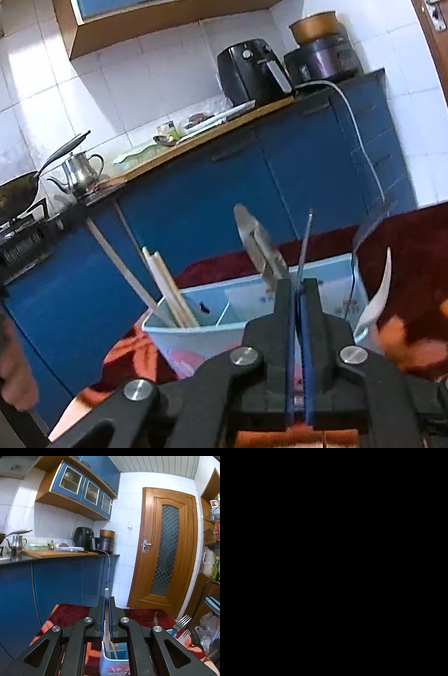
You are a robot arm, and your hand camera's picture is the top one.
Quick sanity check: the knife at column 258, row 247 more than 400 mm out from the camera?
Nope

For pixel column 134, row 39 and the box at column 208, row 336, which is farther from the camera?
pixel column 134, row 39

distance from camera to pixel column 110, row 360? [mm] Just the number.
463

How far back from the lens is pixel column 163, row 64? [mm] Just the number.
1349

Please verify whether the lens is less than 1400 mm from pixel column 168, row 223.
Yep

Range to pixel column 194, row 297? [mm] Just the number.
328

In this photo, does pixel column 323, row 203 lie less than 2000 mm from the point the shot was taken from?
Yep

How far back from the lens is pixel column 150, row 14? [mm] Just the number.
1090

